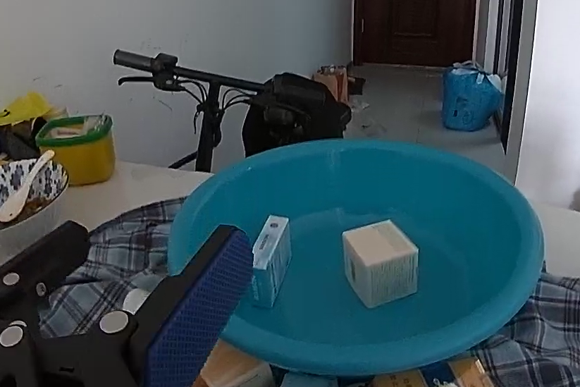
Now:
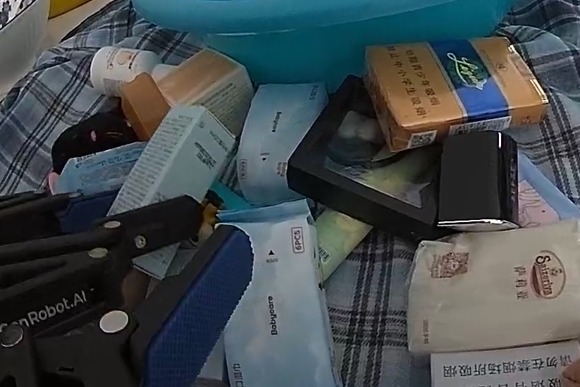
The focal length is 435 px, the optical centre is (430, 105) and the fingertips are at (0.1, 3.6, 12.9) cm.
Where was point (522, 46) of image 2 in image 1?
[489, 354]
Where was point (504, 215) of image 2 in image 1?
out of view
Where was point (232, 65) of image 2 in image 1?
[259, 362]
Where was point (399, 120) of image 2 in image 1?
out of view
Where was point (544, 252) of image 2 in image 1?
out of view
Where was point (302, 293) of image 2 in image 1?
out of view
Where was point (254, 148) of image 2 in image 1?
out of view
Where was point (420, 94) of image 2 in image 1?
out of view
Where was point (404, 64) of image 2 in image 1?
out of view
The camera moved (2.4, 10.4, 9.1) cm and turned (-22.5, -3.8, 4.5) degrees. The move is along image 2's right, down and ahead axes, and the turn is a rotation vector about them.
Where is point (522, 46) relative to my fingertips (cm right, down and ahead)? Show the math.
Match in image 1: (489, 354)
Lens distortion: too large to triangulate
Depth by eye ~ 27.3 cm
Right of the camera = (x - centre x) * depth / focal length = (522 - 430) * 27.3 / 435 = 5.8 cm
Down from the camera = (y - centre y) * depth / focal length = (46 - 105) * 27.3 / 435 = -3.7 cm
From the fingertips = (right, down, depth) - fingertips = (5.8, -3.7, 27.3) - (0.1, 3.6, 12.9) = (5.7, -7.3, 14.4) cm
Between the fingers? no
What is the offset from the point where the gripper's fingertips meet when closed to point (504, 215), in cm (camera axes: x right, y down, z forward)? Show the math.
Match in image 1: out of view, so can't triangulate
Depth by eye ~ 17.4 cm
Right of the camera ~ 3.1 cm
Down from the camera ~ 4.6 cm
From the fingertips = (right, down, depth) - fingertips = (3.1, 4.6, 17.4) - (0.1, 3.6, 12.9) = (3.0, 1.0, 4.5) cm
Between the fingers? no
